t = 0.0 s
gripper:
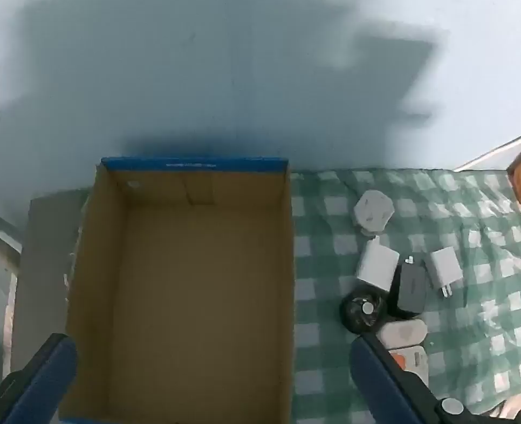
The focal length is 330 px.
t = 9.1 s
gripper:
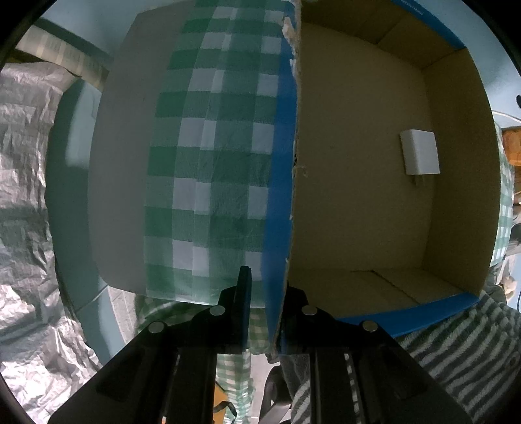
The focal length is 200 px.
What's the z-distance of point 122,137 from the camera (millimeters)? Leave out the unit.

163

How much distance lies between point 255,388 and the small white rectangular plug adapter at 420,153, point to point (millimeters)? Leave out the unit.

1156

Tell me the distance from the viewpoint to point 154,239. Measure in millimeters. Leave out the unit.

182

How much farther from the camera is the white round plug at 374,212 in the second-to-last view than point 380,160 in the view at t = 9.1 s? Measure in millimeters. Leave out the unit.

288

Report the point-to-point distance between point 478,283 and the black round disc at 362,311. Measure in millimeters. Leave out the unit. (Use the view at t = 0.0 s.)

236

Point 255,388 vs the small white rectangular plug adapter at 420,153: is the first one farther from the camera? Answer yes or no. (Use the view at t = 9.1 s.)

yes

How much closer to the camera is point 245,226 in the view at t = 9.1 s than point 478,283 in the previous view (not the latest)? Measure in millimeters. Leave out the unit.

263

